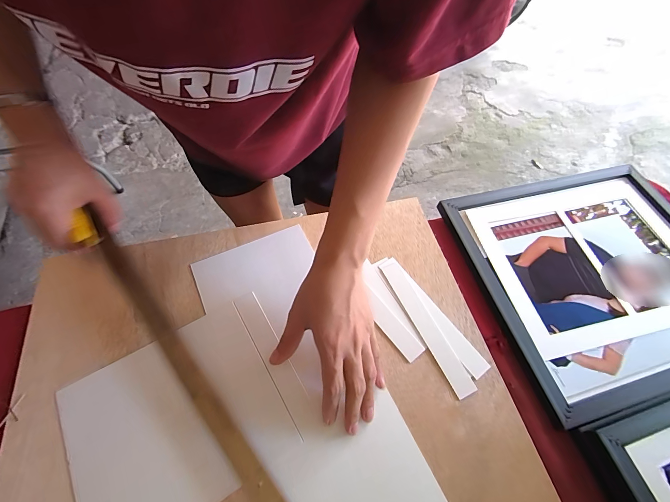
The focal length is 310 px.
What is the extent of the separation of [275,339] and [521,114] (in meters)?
2.090

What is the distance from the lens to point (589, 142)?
1788 millimetres

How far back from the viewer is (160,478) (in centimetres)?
28.9

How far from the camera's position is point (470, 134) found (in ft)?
5.548

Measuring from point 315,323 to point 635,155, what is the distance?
2.236 meters

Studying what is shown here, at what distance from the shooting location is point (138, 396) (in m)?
0.321

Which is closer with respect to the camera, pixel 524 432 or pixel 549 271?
pixel 524 432

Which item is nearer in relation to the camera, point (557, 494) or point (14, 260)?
point (557, 494)

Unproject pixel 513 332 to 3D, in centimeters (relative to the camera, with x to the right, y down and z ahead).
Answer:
(21.7, 10.0, 37.6)

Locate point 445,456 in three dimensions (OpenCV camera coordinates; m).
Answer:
(0.113, 0.211, 0.315)

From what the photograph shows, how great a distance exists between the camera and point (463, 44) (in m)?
0.240

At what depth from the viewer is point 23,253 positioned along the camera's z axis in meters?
1.225

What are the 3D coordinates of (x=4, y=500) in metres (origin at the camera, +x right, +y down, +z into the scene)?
(-0.296, 0.224, 0.276)

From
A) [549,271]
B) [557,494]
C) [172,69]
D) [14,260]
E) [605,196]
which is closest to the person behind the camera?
[172,69]

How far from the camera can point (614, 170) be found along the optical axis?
1.721 feet

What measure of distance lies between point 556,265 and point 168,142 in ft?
5.616

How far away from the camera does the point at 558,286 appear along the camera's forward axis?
1.363 feet

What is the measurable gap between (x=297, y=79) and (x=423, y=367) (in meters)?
0.321

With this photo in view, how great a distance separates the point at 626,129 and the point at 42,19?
8.394 ft

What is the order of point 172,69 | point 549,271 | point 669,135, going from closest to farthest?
point 172,69 → point 549,271 → point 669,135

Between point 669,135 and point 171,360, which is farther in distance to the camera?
point 669,135

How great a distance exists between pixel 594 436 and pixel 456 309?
0.176 metres

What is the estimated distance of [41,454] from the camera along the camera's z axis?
294 mm
